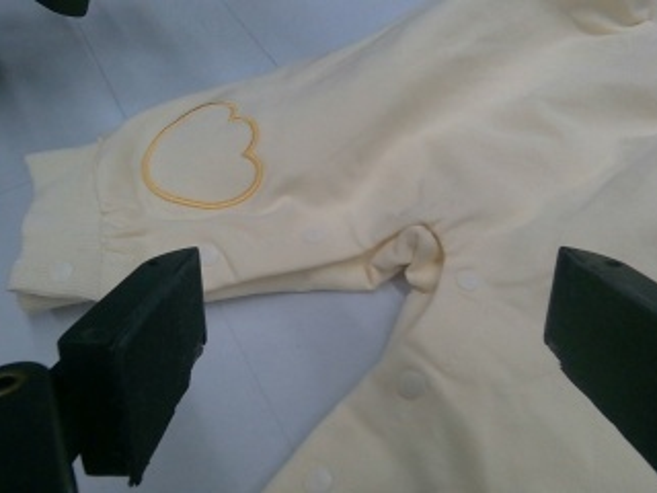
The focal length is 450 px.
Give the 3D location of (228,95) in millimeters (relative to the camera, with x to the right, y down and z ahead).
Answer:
(-52, -78, 232)

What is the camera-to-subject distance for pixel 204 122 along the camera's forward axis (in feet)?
0.721

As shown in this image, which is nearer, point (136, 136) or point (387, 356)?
point (387, 356)

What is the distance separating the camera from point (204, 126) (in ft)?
0.716

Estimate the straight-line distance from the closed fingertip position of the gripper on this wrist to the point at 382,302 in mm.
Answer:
76

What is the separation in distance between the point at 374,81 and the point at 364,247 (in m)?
0.084

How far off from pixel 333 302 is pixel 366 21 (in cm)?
20.1

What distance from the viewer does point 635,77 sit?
22.1 cm

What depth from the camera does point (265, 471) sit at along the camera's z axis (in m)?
0.157

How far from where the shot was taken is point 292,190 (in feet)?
0.644

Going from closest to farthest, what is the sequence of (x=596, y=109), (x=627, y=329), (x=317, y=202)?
(x=627, y=329) < (x=317, y=202) < (x=596, y=109)

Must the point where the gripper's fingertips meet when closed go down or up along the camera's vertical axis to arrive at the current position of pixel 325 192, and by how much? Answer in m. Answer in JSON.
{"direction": "up", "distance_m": 0.031}

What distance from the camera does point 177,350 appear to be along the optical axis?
8.4cm

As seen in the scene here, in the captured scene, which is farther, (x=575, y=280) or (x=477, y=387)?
(x=477, y=387)

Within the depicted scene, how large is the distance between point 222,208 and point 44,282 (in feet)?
0.244

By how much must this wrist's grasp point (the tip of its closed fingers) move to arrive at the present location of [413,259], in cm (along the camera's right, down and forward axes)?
(2.3, -0.1, 6.3)

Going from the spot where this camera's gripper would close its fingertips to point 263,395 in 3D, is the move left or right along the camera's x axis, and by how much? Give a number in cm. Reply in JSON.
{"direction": "left", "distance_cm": 3.5}

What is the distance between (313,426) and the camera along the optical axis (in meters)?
0.164

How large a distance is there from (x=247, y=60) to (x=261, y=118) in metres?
0.082

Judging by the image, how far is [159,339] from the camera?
3.03 inches

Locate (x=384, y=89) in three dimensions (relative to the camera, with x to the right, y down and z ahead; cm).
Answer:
(2.7, -7.4, 21.1)

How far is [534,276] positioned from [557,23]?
162 mm

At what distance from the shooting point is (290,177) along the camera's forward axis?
0.197 m

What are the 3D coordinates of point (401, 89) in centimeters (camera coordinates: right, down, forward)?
(3.5, -7.5, 21.3)

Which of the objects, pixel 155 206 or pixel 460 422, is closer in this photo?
pixel 460 422

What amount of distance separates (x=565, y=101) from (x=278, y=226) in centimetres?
15.8

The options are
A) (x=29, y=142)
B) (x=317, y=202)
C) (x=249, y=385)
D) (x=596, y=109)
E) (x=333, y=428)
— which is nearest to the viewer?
(x=333, y=428)
